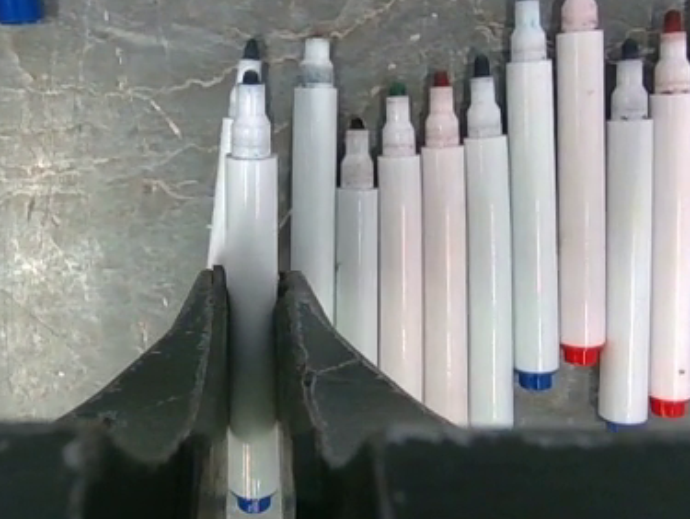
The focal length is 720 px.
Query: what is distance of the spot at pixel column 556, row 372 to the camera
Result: 17 cm
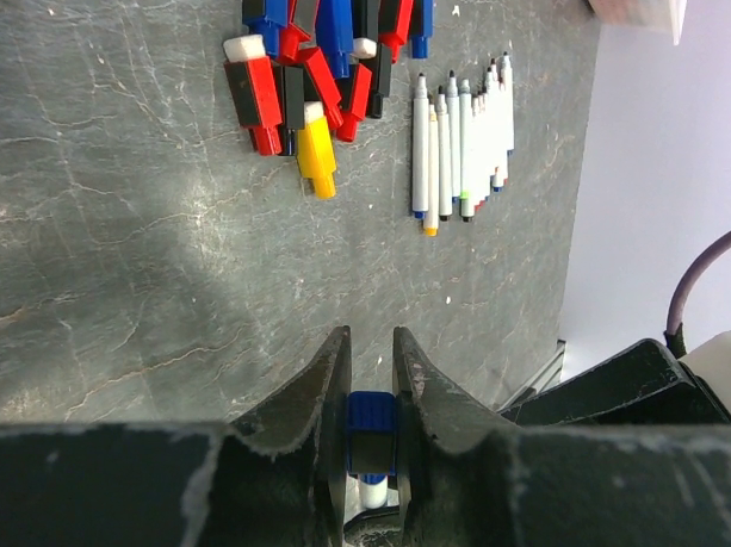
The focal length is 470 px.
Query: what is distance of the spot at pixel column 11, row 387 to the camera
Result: 13 cm
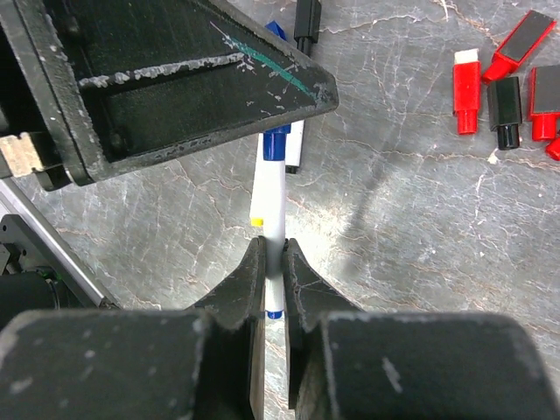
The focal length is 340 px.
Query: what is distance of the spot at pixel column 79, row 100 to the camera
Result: 9 cm
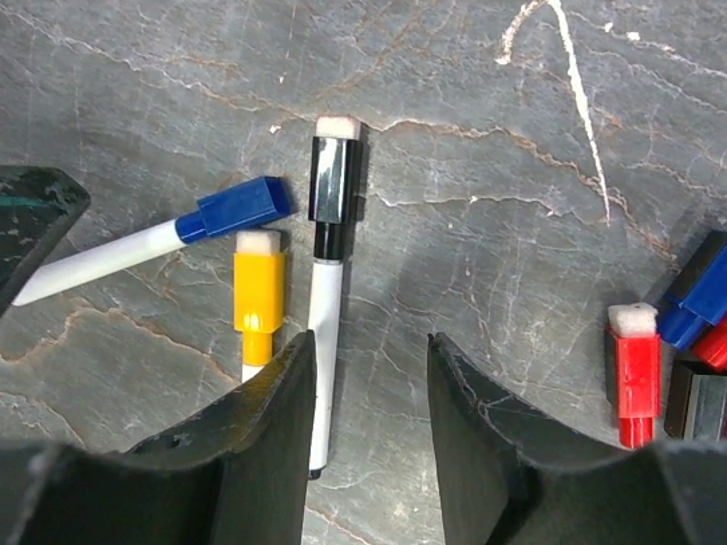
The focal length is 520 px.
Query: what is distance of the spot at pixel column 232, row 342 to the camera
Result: 17 cm
